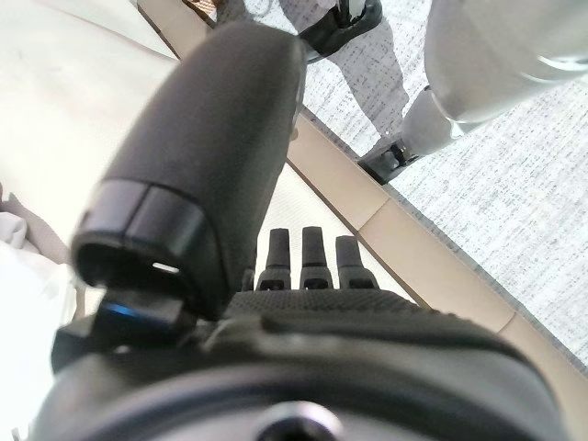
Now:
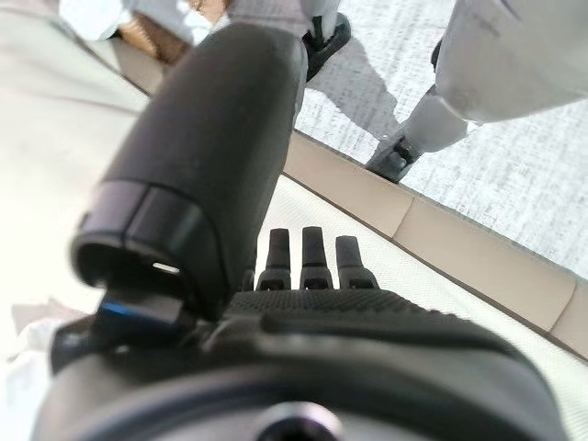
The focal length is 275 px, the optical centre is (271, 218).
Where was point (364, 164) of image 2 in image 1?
[359, 157]
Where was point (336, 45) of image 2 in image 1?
[362, 27]
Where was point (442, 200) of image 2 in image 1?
[423, 210]
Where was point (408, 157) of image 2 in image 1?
[402, 159]
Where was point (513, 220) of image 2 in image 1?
[484, 244]
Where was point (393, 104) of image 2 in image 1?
[404, 103]
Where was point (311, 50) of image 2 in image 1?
[336, 24]
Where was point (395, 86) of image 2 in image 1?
[410, 85]
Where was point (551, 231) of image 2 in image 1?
[518, 263]
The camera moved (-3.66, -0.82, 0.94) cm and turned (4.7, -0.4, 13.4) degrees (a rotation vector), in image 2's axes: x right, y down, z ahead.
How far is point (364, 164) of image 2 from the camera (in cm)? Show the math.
Same point in image 1: (359, 157)
Lens distortion: small
Corrected for the turn = (359, 157) rotated by (-4.7, 0.4, -13.4) degrees = (346, 161)
Parallax in x = 346 - 364 = -18 px
Pixels from centre = 346 - 271 = 75 px
Depth = (focal length * move right - pixels from centre * move ahead) / parallax = (275 * (-3.66) - 75 * 0.94) / (-18) = (-1006.5 - 70.5) / (-18) = -1077 / (-18) = 59.8 cm
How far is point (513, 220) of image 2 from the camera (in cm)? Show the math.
Same point in image 1: (484, 244)
Lens distortion: small
Corrected for the turn = (484, 244) rotated by (-4.7, 0.4, -13.4) degrees = (491, 216)
Parallax in x = 491 - 513 = -22 px
Pixels from centre = 491 - 271 = 220 px
Depth = (focal length * move right - pixels from centre * move ahead) / parallax = (275 * (-3.66) - 220 * 0.94) / (-22) = (-1006.5 - 206.8) / (-22) = -1213.3 / (-22) = 55.1 cm
